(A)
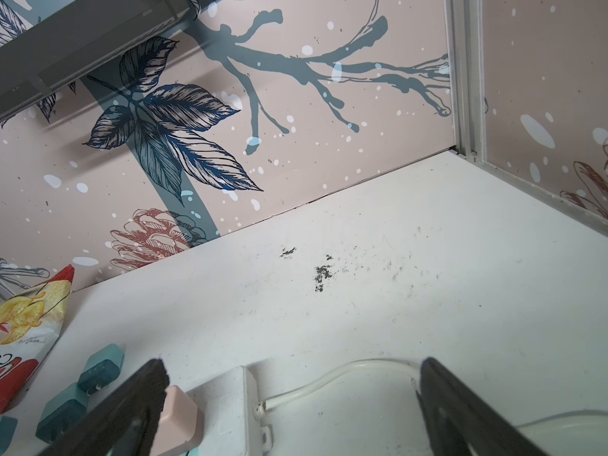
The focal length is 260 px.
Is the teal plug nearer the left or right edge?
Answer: left
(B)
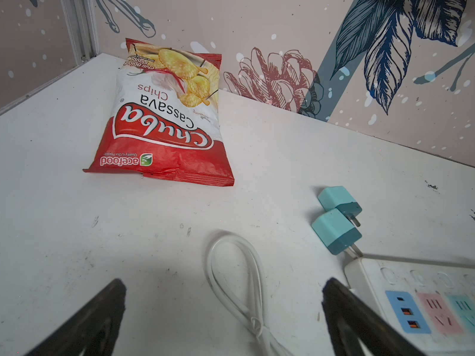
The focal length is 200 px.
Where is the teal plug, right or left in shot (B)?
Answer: right
